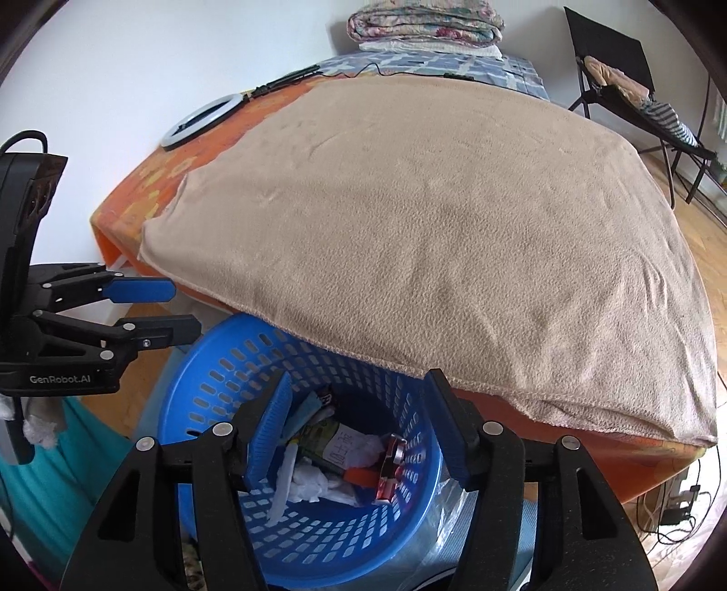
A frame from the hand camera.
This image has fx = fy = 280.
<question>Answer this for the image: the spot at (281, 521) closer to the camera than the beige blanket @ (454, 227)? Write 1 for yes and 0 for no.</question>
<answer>0</answer>
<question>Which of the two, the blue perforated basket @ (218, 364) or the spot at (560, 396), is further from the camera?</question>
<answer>the blue perforated basket @ (218, 364)</answer>
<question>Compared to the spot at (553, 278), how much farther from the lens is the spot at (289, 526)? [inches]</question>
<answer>3.2 inches</answer>
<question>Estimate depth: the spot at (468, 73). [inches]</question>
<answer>22.0 inches</answer>
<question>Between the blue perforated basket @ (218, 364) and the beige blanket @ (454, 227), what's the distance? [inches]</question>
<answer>10.2 inches</answer>
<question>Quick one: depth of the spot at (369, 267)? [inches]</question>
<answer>7.3 inches</answer>
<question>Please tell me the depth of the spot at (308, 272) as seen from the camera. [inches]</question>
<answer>7.6 inches</answer>
